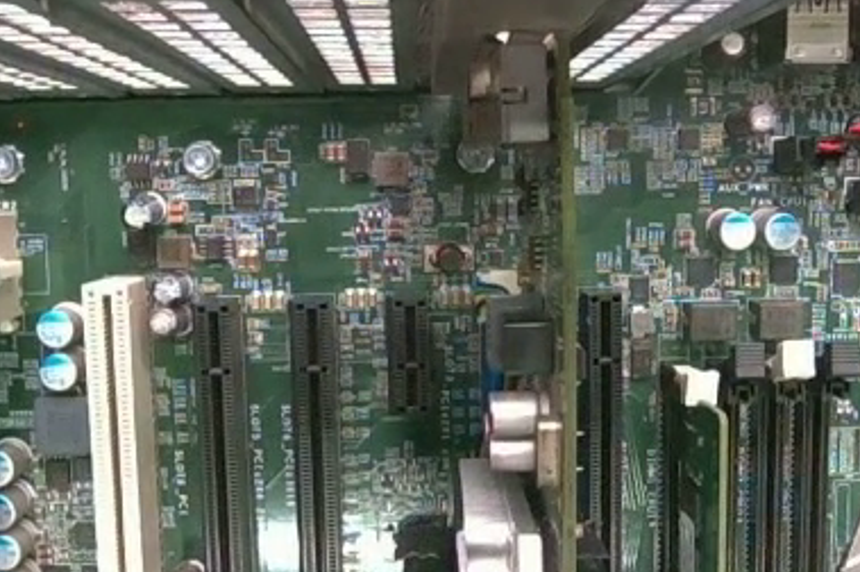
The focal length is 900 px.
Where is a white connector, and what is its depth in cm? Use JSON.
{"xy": [114, 303], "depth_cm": 18.0}
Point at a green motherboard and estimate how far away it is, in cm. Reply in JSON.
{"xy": [341, 241], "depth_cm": 19.4}
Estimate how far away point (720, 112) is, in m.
0.196
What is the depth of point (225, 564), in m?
0.197
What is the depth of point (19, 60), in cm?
13.6
